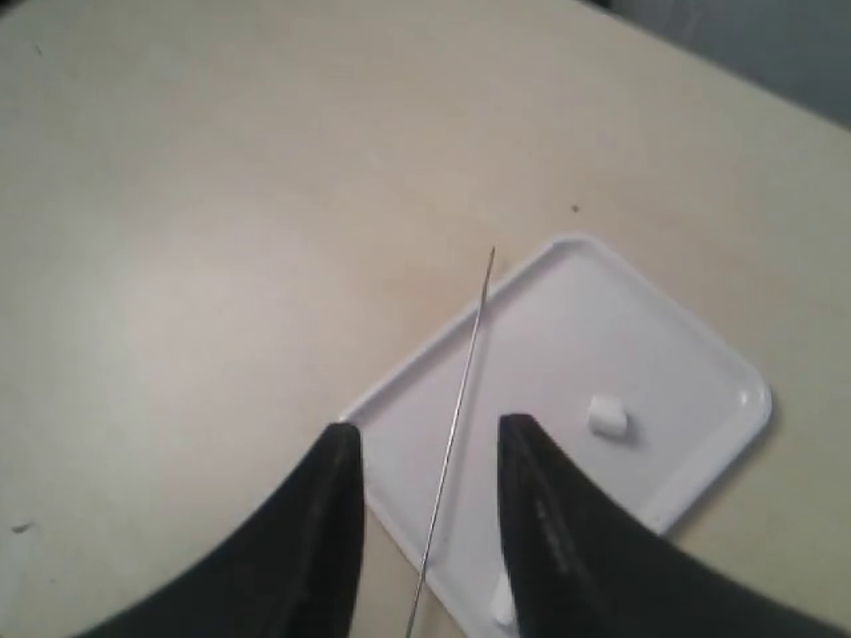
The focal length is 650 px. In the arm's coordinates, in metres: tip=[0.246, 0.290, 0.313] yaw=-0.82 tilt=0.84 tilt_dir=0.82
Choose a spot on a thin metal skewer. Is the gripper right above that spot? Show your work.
Thin metal skewer: pixel (462, 391)
Where the gripper would land: (454, 591)
Error right in the image ≈ 0.008 m
Error up in the image ≈ 0.128 m
Image right, in the arm's axes = (cos(yaw), sin(yaw)) = (cos(-0.82), sin(-0.82)) = (0.682, -0.731)
Image up, in the arm's axes = (-sin(yaw), cos(yaw)) = (0.731, 0.682)
Move = error right · image right + error up · image up = 0.008 · (0.682, -0.731) + 0.128 · (0.731, 0.682) = (0.099, 0.081) m
New position = tip + move = (0.246, 0.290) + (0.099, 0.081) = (0.345, 0.371) m
Distance to move = √(0.099² + 0.081²) = 0.128 m
Lined up (within 0.02 m)? 0.128 ≥ 0.02, so no
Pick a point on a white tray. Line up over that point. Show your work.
White tray: pixel (577, 326)
Where the gripper would land: (454, 591)
Error right in the image ≈ 0.094 m
Error up in the image ≈ 0.179 m
Image right, in the arm's axes = (cos(yaw), sin(yaw)) = (cos(-0.82), sin(-0.82)) = (0.682, -0.731)
Image up, in the arm's axes = (-sin(yaw), cos(yaw)) = (0.731, 0.682)
Move = error right · image right + error up · image up = 0.094 · (0.682, -0.731) + 0.179 · (0.731, 0.682) = (0.195, 0.053) m
New position = tip + move = (0.246, 0.290) + (0.195, 0.053) = (0.441, 0.343) m
Distance to move = √(0.195² + 0.053²) = 0.202 m
Lined up already (within 0.02 m)? 0.202 ≥ 0.02, so no
